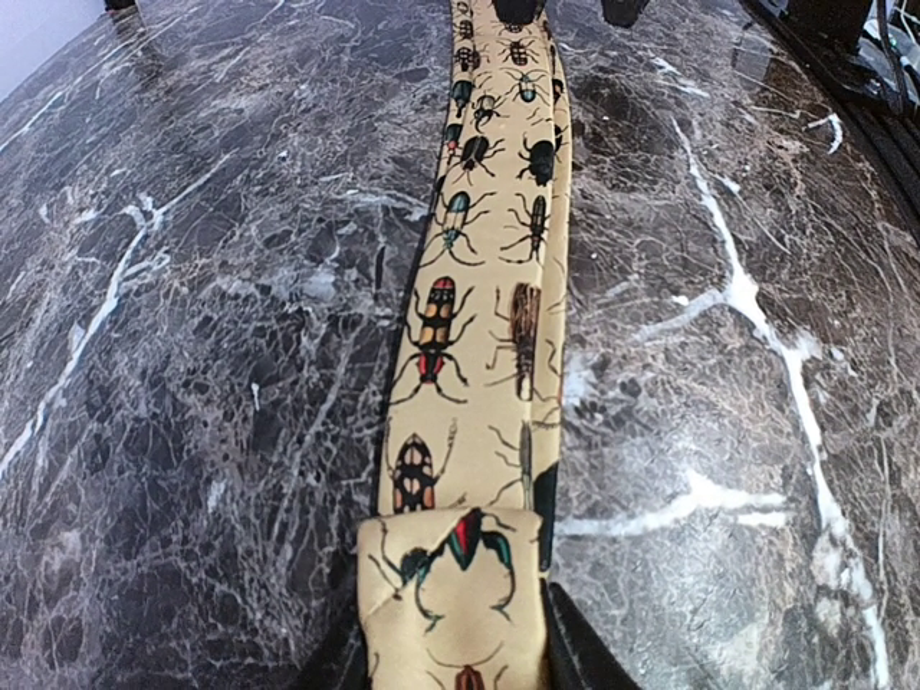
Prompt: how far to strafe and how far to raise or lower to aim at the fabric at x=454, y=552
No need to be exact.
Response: Roughly 0.00 m left and 0.02 m up.

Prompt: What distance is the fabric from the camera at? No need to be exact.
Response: Around 0.08 m.

